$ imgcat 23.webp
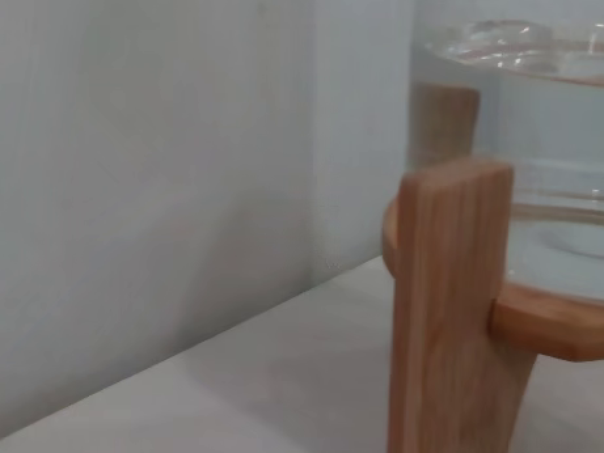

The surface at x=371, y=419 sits 0.349 m from the camera.
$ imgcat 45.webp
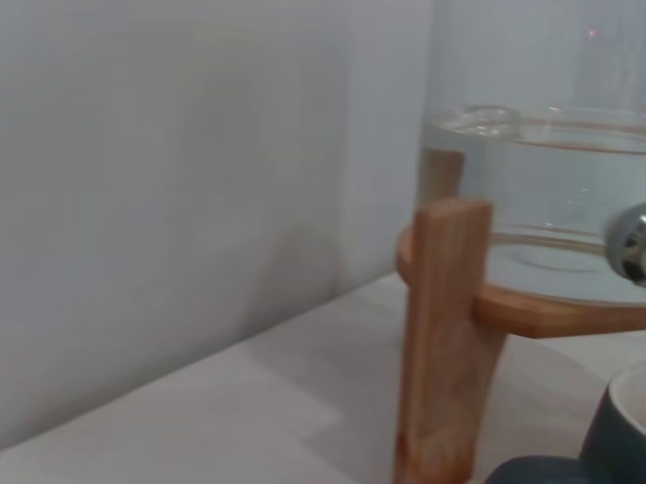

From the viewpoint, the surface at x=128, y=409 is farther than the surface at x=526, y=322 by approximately 0.103 m.
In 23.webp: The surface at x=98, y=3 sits 0.324 m from the camera.
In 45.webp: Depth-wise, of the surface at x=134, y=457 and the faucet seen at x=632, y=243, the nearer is the faucet seen at x=632, y=243.
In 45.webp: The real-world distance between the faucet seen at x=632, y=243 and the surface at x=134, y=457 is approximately 0.251 m.
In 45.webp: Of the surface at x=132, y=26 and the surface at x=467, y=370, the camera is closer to the surface at x=467, y=370.
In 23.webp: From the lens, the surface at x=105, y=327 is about 0.374 m away.
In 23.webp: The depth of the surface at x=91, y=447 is 0.332 m.
